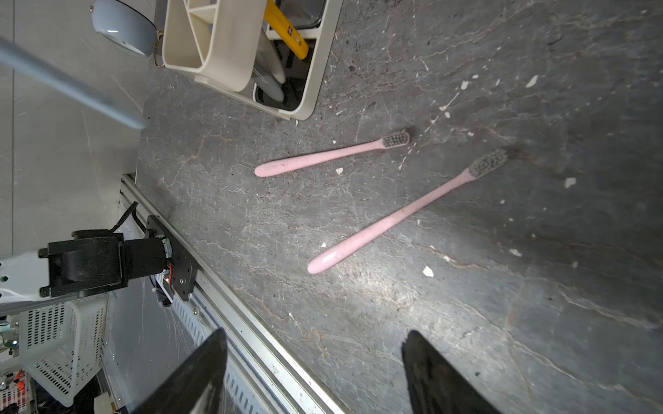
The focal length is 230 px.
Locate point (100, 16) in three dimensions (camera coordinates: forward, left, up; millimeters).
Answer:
(367, 345, 282)

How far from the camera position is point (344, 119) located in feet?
0.729

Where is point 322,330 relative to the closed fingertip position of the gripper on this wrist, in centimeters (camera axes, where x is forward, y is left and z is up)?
(14.4, -0.3, -6.8)

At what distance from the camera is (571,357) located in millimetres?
137

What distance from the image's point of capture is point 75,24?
17.90 inches

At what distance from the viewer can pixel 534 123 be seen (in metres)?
0.145

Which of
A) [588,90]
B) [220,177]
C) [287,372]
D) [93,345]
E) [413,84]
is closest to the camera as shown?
[588,90]

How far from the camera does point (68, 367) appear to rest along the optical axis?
762 millimetres

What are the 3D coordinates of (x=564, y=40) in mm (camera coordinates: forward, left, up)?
(137, -145, 92)

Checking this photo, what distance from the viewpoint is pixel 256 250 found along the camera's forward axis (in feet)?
0.977

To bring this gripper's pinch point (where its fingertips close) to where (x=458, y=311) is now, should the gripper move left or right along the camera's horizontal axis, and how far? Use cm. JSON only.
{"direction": "right", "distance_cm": 10.1}

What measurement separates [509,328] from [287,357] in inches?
8.53

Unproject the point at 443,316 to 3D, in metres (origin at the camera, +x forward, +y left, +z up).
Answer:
(0.175, -0.094, -0.077)

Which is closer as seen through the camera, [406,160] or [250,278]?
[406,160]

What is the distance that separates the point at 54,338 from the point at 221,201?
38.83 inches

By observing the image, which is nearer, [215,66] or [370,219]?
[215,66]

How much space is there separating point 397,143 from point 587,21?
115 mm

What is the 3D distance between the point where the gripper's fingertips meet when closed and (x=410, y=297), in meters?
0.121

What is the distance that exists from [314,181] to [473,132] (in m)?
0.141

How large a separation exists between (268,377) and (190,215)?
10.41 inches

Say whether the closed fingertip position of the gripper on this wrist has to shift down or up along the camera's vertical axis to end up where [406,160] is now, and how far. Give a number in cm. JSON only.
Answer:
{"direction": "up", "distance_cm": 8.7}

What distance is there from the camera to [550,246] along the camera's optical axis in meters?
0.141

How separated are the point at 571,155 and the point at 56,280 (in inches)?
20.70

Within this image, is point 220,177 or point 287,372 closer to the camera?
point 287,372

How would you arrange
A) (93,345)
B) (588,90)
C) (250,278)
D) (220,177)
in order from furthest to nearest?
(93,345) > (220,177) > (250,278) > (588,90)

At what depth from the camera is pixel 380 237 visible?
203 millimetres

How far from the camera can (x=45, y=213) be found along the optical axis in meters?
0.523
